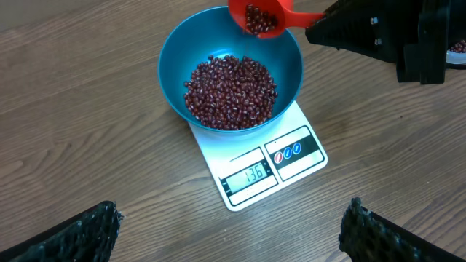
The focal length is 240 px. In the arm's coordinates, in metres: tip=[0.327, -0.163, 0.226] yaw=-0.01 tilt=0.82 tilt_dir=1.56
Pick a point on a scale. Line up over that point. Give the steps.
Scale: at (259, 159)
Spot straight below the gripper: (232, 219)
Gap right in the picture ≈ 0.035 m
Gap up in the picture ≈ 0.075 m
Picture right, in the arm's axes = (cos(yaw), sin(yaw)) = (cos(-0.01), sin(-0.01)) = (1.000, -0.010)
Picture up, in the arm's axes = (-sin(yaw), cos(yaw)) = (0.010, 1.000)
Move = gap right × picture right + gap up × picture up = 0.035 × (1.000, -0.010) + 0.075 × (0.010, 1.000) = (0.036, 0.075) m
Target = tip + move = (0.327, -0.163) + (0.036, 0.075) = (0.363, -0.088) m
Distance to move = √(0.036² + 0.075²) = 0.083 m
Lined up before the move (within 0.02 m)? 0.083 ≥ 0.02, so no
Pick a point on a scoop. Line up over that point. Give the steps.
Scoop: at (296, 17)
Spot straight below the gripper: (232, 219)
Gap right in the picture ≈ 0.057 m
Gap up in the picture ≈ 0.175 m
Picture right, in the arm's axes = (cos(yaw), sin(yaw)) = (cos(-0.01), sin(-0.01)) = (1.000, -0.010)
Picture up, in the arm's axes = (-sin(yaw), cos(yaw)) = (0.010, 1.000)
Move = gap right × picture right + gap up × picture up = 0.057 × (1.000, -0.010) + 0.175 × (0.010, 1.000) = (0.059, 0.174) m
Target = tip + move = (0.327, -0.163) + (0.059, 0.174) = (0.386, 0.011) m
Distance to move = √(0.059² + 0.174²) = 0.184 m
Lined up before the move (within 0.02 m)? 0.184 ≥ 0.02, so no
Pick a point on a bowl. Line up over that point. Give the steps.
Bowl: at (207, 35)
Spot straight below the gripper: (232, 219)
Gap right in the picture ≈ -0.036 m
Gap up in the picture ≈ 0.235 m
Picture right, in the arm's axes = (cos(yaw), sin(yaw)) = (cos(-0.01), sin(-0.01)) = (1.000, -0.010)
Picture up, in the arm's axes = (-sin(yaw), cos(yaw)) = (0.010, 1.000)
Move = gap right × picture right + gap up × picture up = -0.036 × (1.000, -0.010) + 0.235 × (0.010, 1.000) = (-0.034, 0.235) m
Target = tip + move = (0.327, -0.163) + (-0.034, 0.235) = (0.293, 0.072) m
Distance to move = √((-0.034)² + 0.235²) = 0.237 m
Lined up before the move (within 0.02 m)? 0.237 ≥ 0.02, so no
